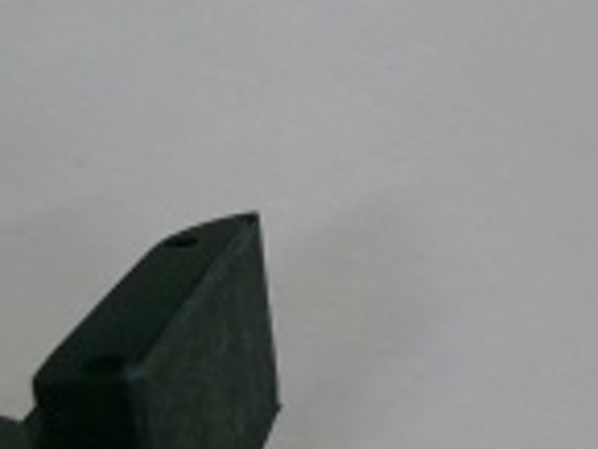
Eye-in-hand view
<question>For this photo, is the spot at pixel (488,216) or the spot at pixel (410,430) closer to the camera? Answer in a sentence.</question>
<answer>Pretty sure it's the spot at pixel (410,430).</answer>
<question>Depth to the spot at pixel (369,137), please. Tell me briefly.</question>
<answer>Around 19.1 centimeters.</answer>
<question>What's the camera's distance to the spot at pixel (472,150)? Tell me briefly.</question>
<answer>About 20.0 centimeters from the camera.</answer>
